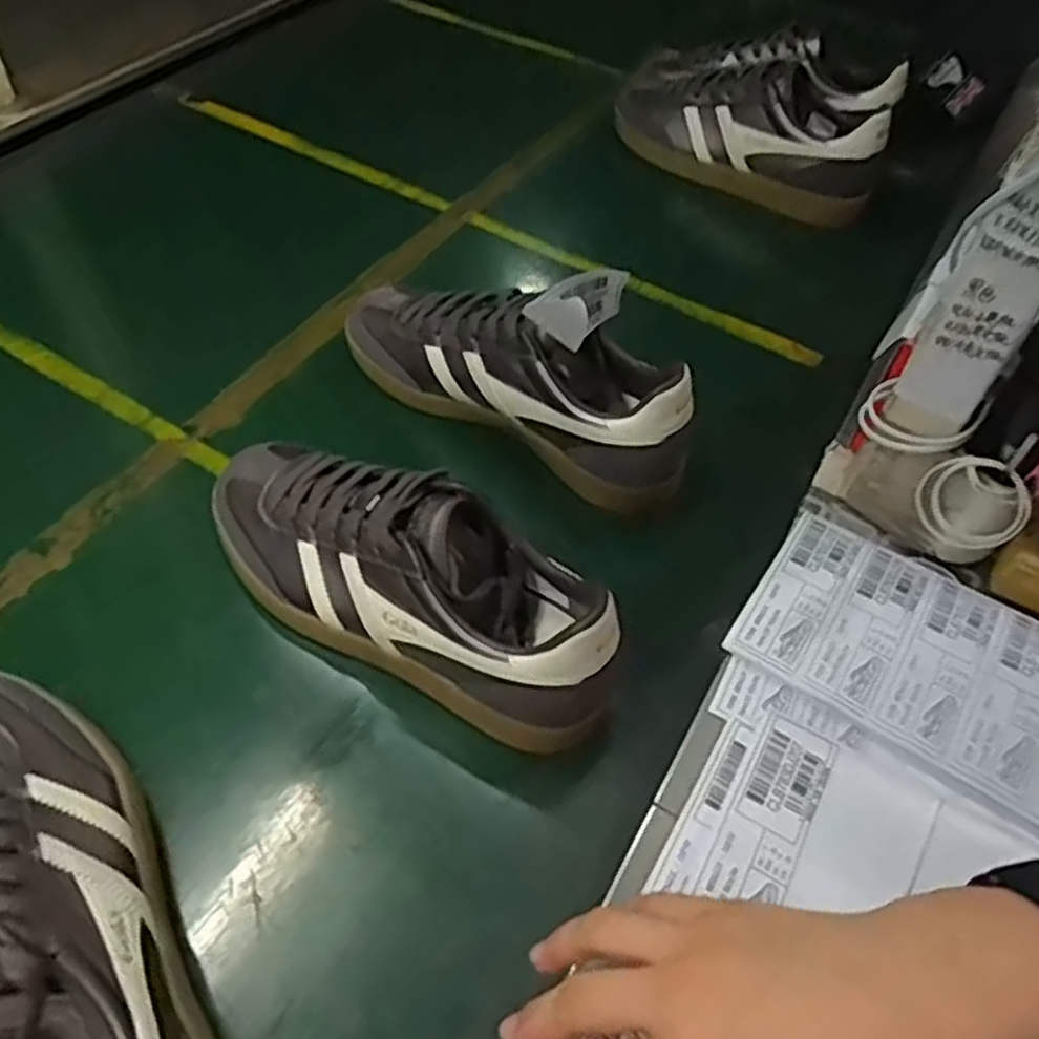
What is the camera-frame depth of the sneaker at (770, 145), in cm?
81.0
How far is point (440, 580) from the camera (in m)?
0.418
